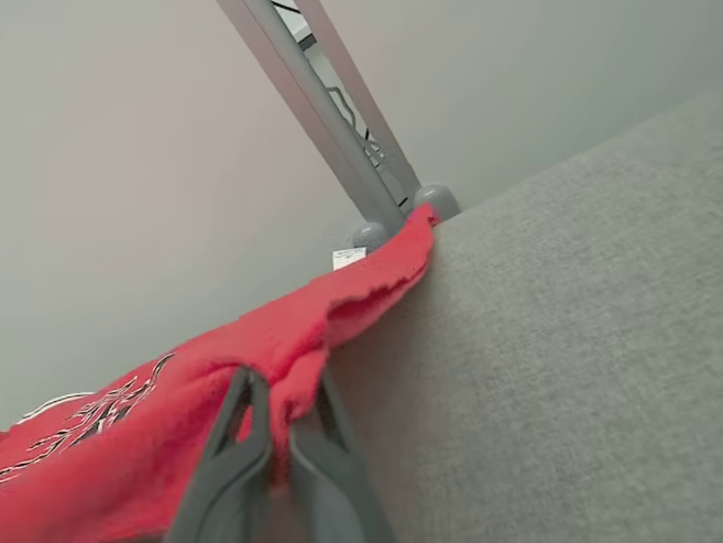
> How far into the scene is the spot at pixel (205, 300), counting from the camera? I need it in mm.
663
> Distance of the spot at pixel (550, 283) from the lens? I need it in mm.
207
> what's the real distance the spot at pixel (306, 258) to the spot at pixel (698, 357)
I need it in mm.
507
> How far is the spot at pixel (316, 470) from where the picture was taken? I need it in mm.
71
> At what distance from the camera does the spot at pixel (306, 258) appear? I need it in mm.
637
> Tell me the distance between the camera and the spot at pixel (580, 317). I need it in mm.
187
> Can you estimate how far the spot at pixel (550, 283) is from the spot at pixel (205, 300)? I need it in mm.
528
